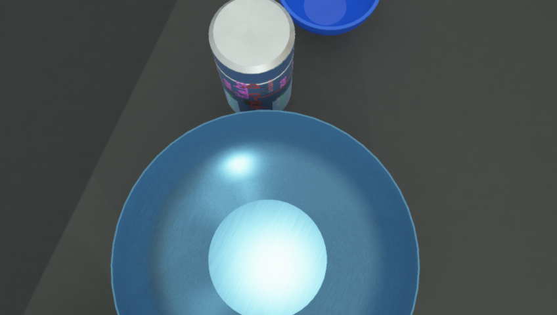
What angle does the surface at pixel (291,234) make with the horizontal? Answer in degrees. approx. 0°
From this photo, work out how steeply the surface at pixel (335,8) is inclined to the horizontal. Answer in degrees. approx. 0°
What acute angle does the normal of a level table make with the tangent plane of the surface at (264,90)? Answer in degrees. approx. 0°
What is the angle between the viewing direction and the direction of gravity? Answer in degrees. approx. 13°
